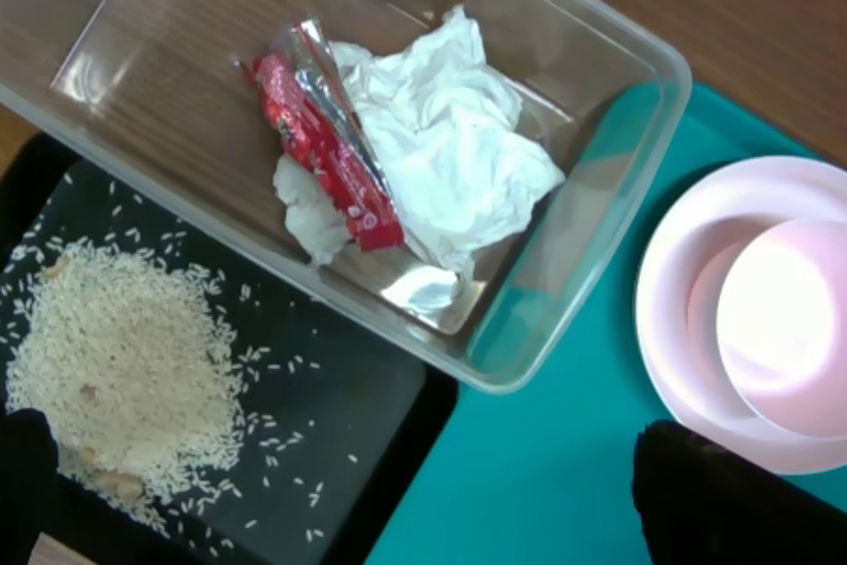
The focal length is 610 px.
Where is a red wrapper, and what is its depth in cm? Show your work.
Pixel: (328, 135)
Opposite edges: (282, 49), (366, 249)
Apparent size = sqrt((366 - 282)^2 + (249 - 49)^2) = 217 px
Actual size: about 11.5 cm
Depth = focal length * actual size / apparent size = 610 * 11.5 / 217 = 32.3 cm
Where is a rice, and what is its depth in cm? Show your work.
Pixel: (131, 369)
Opposite edges: (20, 345), (242, 417)
Apparent size = sqrt((242 - 20)^2 + (417 - 345)^2) = 233 px
Actual size: about 13.6 cm
Depth = focal length * actual size / apparent size = 610 * 13.6 / 233 = 35.6 cm
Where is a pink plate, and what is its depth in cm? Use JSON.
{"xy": [668, 294], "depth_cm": 36.5}
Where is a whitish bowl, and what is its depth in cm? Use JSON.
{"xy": [795, 332], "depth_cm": 37.2}
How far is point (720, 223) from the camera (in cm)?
37.2
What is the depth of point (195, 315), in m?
0.358
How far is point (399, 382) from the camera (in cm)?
36.4
